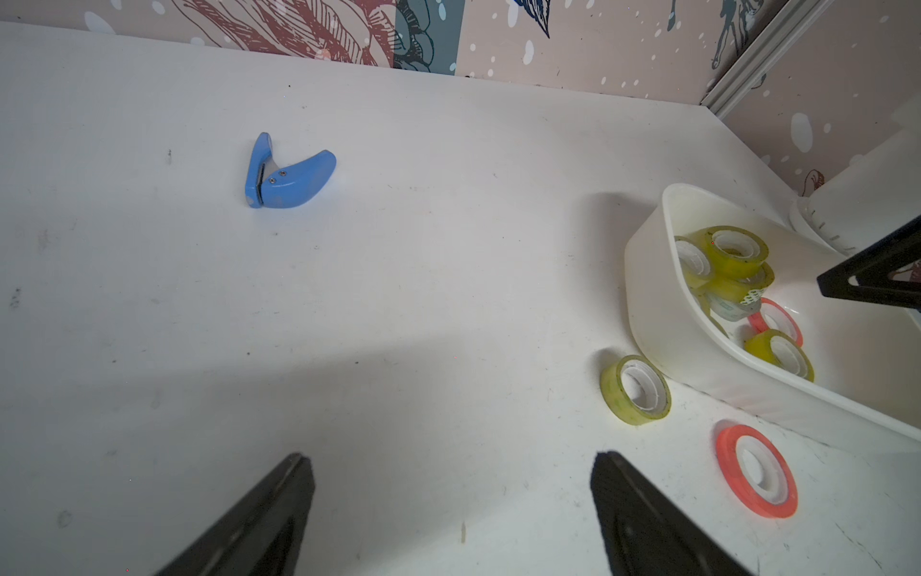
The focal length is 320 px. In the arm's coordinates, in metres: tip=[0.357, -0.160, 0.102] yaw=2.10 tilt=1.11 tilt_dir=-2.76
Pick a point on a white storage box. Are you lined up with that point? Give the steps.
White storage box: pixel (836, 404)
Going straight down, the gripper lands at: (405, 493)
Gap right in the picture: about 0.243 m
Gap up in the picture: about 0.041 m
Picture right, in the arm's axes = (cos(yaw), sin(yaw)) = (cos(2.10), sin(2.10)) = (-0.505, 0.863)
Picture up, in the arm's axes = (-sin(yaw), cos(yaw)) = (-0.863, -0.505)
Move = gap right * picture right + gap up * picture up = 0.243 * (-0.505, 0.863) + 0.041 * (-0.863, -0.505) = (-0.158, 0.189) m
New position = tip + move = (0.357, -0.160) + (-0.158, 0.189) = (0.199, 0.029) m
Distance to move = sqrt((-0.158)^2 + 0.189^2) = 0.246 m
Lined up (within 0.02 m)? 0.246 >= 0.02, so no
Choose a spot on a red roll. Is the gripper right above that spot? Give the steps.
Red roll: pixel (769, 495)
Going straight down, the gripper lands at: (405, 493)
Gap right in the picture: about 0.248 m
Gap up in the picture: about 0.003 m
Picture right, in the arm's axes = (cos(yaw), sin(yaw)) = (cos(2.10), sin(2.10)) = (-0.505, 0.863)
Picture up, in the arm's axes = (-sin(yaw), cos(yaw)) = (-0.863, -0.505)
Move = gap right * picture right + gap up * picture up = 0.248 * (-0.505, 0.863) + 0.003 * (-0.863, -0.505) = (-0.128, 0.213) m
New position = tip + move = (0.357, -0.160) + (-0.128, 0.213) = (0.229, 0.053) m
Distance to move = sqrt((-0.128)^2 + 0.213^2) = 0.249 m
Lined up (within 0.02 m)? 0.249 >= 0.02, so no
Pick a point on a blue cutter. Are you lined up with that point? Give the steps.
Blue cutter: pixel (276, 186)
Going straight down, the gripper lands at: (405, 493)
Gap right in the picture: about -0.106 m
Gap up in the picture: about 0.163 m
Picture right, in the arm's axes = (cos(yaw), sin(yaw)) = (cos(2.10), sin(2.10)) = (-0.505, 0.863)
Picture up, in the arm's axes = (-sin(yaw), cos(yaw)) = (-0.863, -0.505)
Move = gap right * picture right + gap up * picture up = -0.106 * (-0.505, 0.863) + 0.163 * (-0.863, -0.505) = (-0.087, -0.174) m
New position = tip + move = (0.357, -0.160) + (-0.087, -0.174) = (0.270, -0.334) m
Distance to move = sqrt((-0.087)^2 + (-0.174)^2) = 0.195 m
Lined up (within 0.02 m)? 0.195 >= 0.02, so no
